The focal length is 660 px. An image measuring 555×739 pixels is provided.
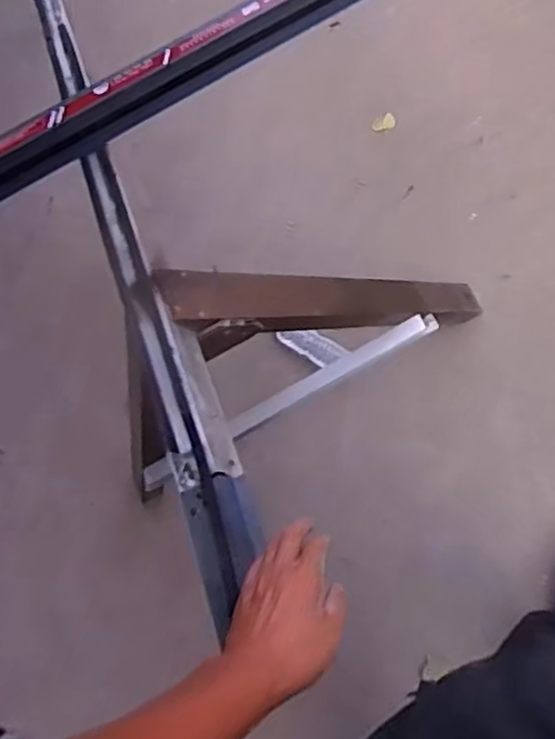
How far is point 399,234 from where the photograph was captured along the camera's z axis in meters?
1.538

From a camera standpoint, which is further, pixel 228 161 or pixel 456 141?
pixel 228 161

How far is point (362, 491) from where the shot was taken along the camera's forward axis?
53.39 inches

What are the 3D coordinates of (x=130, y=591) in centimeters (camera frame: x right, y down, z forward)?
(-25.3, 39.3, 155.8)

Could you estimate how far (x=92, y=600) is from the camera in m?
1.574

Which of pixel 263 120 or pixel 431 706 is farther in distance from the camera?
pixel 263 120

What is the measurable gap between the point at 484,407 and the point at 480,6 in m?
1.062

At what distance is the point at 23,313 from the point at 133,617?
809mm

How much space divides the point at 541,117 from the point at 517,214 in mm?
276

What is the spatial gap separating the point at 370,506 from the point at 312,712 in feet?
1.033

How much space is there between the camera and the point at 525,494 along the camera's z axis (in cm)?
130.8

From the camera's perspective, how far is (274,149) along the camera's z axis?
1.685 metres

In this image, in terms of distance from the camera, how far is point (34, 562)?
1.642m

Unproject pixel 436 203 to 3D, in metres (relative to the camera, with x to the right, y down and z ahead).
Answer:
(0.380, -0.398, 1.515)

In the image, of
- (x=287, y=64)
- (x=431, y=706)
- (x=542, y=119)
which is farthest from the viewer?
(x=287, y=64)

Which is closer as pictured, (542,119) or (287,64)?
(542,119)

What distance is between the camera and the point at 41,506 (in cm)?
166.0

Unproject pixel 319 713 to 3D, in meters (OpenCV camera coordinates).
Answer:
(0.090, 0.498, 1.209)

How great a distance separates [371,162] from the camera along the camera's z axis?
1.602 m

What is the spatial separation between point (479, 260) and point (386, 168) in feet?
1.151

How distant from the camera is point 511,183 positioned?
1440mm

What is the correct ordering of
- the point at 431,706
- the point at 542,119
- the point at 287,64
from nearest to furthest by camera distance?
the point at 431,706 < the point at 542,119 < the point at 287,64

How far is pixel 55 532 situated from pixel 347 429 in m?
0.656
